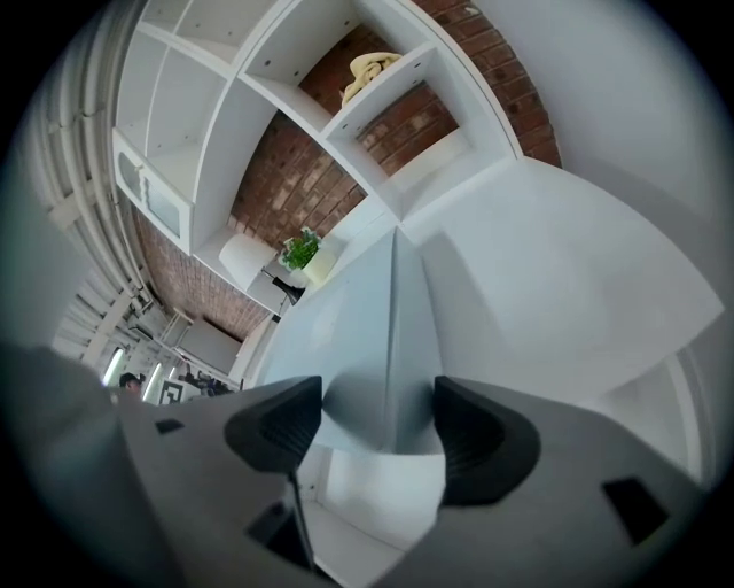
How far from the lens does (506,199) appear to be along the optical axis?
197 millimetres

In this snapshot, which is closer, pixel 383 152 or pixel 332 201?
pixel 383 152

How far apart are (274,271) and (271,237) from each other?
0.609ft

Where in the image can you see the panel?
(384, 334)

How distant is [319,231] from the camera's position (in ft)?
2.475

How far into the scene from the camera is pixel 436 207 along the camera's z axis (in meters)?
0.323

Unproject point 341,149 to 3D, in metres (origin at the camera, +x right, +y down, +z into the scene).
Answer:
(-0.067, -0.288, 0.284)

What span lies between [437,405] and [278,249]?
3.316 ft

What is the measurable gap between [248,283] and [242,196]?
44.7 cm

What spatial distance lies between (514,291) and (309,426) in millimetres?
188

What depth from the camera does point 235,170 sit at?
439mm

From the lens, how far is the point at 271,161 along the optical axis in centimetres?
52.2

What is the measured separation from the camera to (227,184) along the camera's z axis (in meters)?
0.458

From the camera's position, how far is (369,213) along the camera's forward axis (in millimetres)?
581

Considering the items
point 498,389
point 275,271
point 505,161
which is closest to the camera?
point 498,389

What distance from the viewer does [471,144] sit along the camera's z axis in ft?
1.129

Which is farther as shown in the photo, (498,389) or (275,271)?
(275,271)

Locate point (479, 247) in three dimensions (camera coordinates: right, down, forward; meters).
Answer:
(0.130, -0.057, 0.191)
